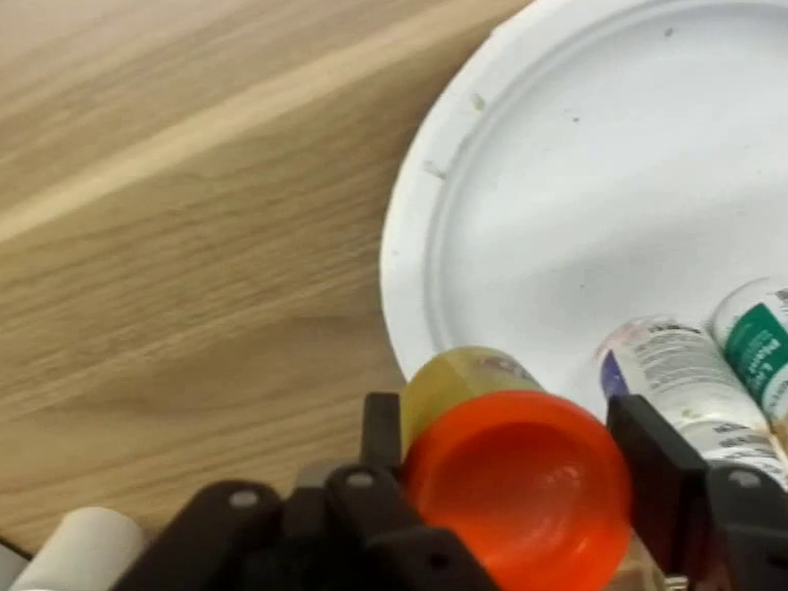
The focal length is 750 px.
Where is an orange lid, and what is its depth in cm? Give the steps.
Pixel: (514, 469)
Opposite edges: (447, 411), (616, 566)
Size in pixels = √((616 − 447)² + (566 − 411)²) = 229 px
Actual size ≈ 4.8 cm
Distance from the camera = focal length × actual size / size in pixels = 750 × 4.8 / 229 = 15.7 cm
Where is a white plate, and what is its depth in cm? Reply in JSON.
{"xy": [724, 122], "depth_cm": 26.2}
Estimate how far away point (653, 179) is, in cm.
27.3
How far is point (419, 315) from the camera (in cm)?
28.4
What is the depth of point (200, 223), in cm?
29.2
